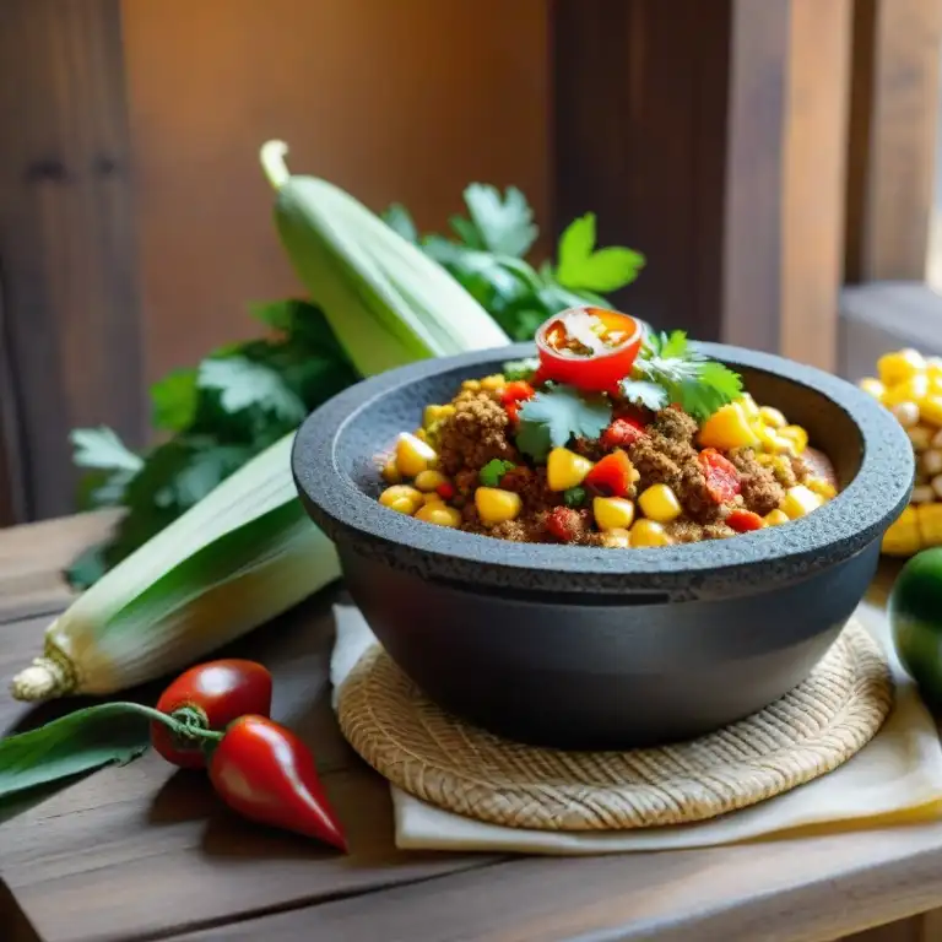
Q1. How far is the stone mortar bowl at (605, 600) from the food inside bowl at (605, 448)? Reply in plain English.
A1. About 74mm, straight-line.

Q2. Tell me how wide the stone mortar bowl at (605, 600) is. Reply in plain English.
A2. It measures about 167mm.

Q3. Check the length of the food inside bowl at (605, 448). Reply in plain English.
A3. It comes to about 150mm.

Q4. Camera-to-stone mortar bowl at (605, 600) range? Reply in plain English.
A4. It's about 691mm away.

